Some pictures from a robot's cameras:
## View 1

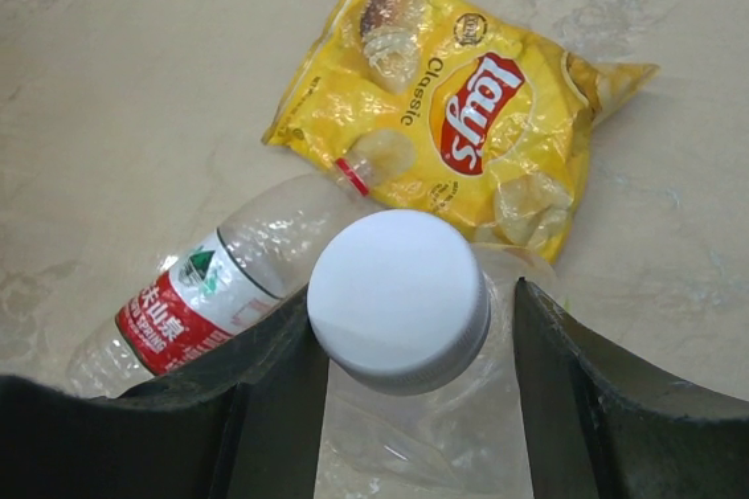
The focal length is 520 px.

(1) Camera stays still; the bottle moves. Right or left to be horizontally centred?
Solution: right
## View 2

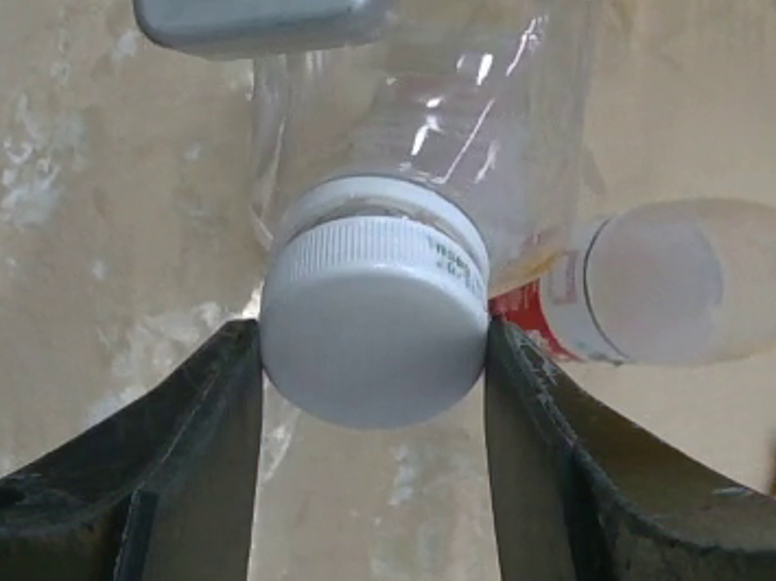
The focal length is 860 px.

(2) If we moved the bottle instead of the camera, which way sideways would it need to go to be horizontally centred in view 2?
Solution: left
